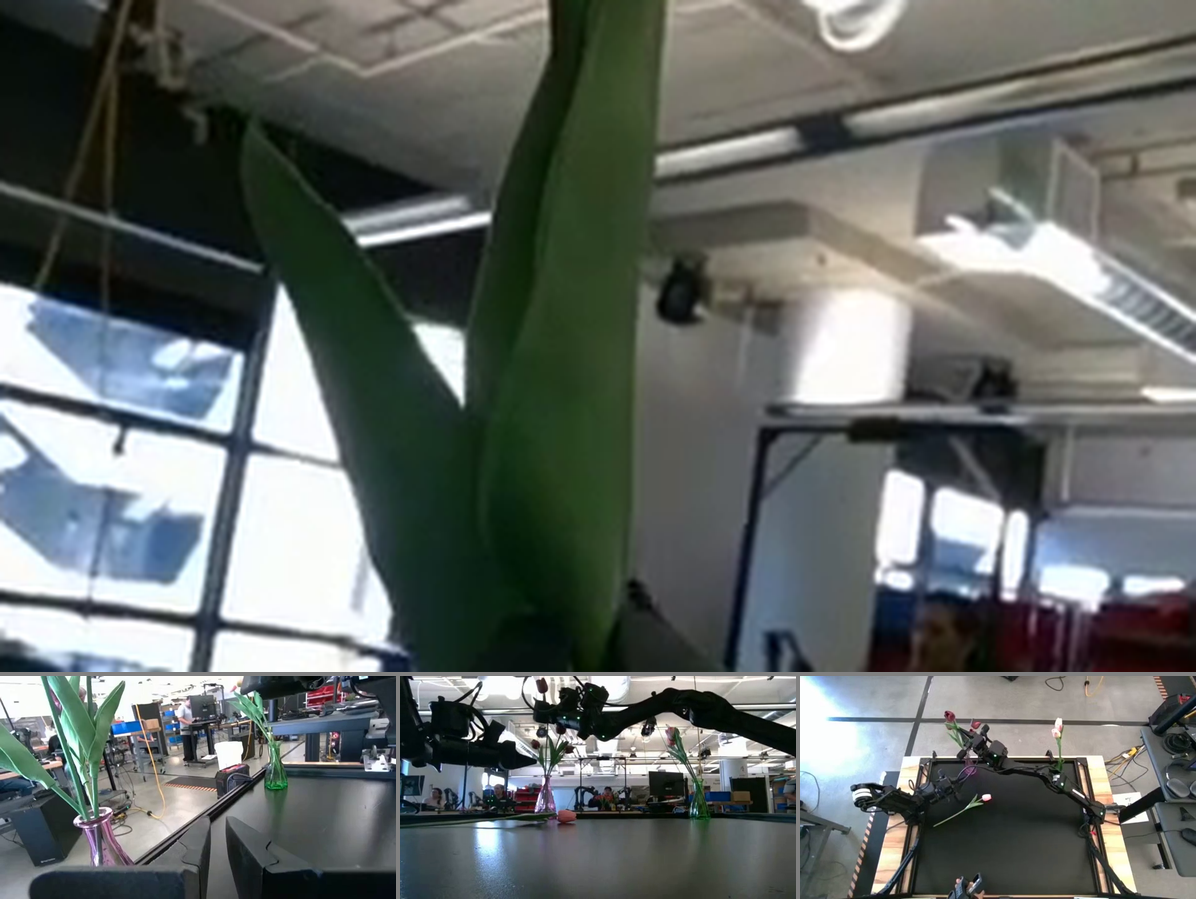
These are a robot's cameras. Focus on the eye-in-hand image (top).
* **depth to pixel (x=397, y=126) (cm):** 500.1
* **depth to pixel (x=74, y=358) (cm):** 474.4
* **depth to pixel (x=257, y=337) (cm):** 519.0
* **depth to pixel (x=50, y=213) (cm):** 463.5
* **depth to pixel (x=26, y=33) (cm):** 463.4
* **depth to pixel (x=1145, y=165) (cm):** 471.9
